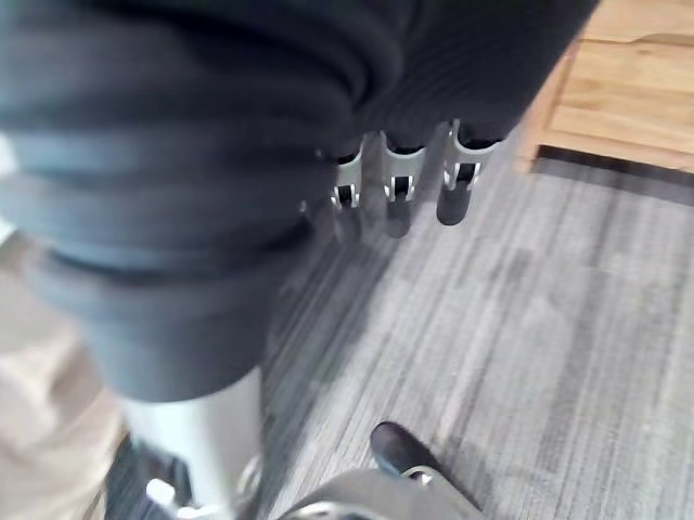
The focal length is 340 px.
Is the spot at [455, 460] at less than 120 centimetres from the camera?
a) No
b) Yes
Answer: b) Yes
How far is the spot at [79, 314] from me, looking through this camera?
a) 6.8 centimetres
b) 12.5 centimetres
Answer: a) 6.8 centimetres
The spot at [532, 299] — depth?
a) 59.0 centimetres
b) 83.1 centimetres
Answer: a) 59.0 centimetres
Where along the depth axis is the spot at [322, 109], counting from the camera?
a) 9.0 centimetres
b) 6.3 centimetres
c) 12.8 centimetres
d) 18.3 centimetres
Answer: b) 6.3 centimetres
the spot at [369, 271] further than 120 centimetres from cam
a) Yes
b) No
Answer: b) No
